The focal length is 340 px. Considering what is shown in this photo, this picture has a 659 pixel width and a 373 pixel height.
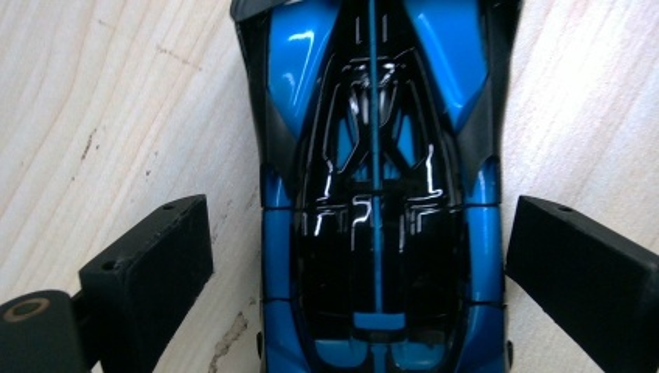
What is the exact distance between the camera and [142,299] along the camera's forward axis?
0.062m

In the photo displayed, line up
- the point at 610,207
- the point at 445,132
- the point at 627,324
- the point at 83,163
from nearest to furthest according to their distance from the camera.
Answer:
the point at 627,324 → the point at 445,132 → the point at 610,207 → the point at 83,163

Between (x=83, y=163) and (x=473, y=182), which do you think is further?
(x=83, y=163)

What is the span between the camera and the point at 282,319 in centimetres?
9.1

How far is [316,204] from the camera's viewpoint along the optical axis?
0.085 meters

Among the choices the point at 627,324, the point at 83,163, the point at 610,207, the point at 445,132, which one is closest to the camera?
the point at 627,324

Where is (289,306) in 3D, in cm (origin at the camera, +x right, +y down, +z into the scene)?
(-1.1, 3.2, 9.0)

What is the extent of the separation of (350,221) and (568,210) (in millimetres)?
51

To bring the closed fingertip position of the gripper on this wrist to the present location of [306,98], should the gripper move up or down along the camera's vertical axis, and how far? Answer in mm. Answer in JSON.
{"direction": "up", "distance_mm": 29}

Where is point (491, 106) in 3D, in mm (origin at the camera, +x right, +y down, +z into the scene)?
(39, -19, 80)

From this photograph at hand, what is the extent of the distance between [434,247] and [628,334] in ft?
0.122

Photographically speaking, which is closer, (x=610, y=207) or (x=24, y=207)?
(x=610, y=207)

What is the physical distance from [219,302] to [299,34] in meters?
0.092

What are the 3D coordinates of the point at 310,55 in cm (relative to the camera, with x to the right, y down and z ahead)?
(-0.5, -3.3, 8.4)

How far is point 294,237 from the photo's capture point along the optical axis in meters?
0.089

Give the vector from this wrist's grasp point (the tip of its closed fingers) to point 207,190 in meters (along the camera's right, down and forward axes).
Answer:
(-0.053, -0.006, 0.006)

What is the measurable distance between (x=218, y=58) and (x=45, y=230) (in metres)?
0.094

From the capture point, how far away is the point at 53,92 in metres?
0.128

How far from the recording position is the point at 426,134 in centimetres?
8.2

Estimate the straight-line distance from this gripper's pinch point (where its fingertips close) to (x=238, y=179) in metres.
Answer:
0.043

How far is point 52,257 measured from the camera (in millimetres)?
129

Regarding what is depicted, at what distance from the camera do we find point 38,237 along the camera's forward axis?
129 mm

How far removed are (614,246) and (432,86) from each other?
49mm

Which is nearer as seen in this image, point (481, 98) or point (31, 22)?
point (481, 98)

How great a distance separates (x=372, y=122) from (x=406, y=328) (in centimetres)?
5.1

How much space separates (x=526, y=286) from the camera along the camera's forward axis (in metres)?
0.084

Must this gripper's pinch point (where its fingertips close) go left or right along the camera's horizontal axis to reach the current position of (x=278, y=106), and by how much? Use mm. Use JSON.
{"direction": "left", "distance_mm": 22}
